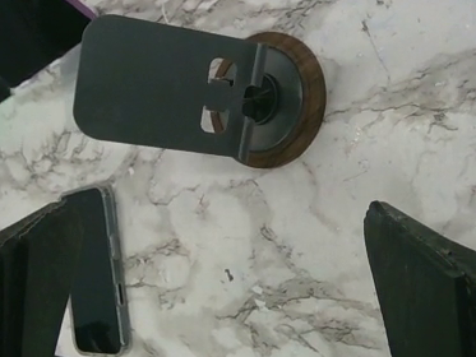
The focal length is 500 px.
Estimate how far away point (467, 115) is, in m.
0.268
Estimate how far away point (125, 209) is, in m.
0.439
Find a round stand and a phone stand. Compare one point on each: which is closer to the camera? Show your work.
Round stand: pixel (287, 107), depth ≈ 32.5 cm
Phone stand: pixel (165, 87), depth ≈ 27.6 cm
Comparison: 27.6 < 32.5
Answer: phone stand
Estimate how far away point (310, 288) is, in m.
0.324
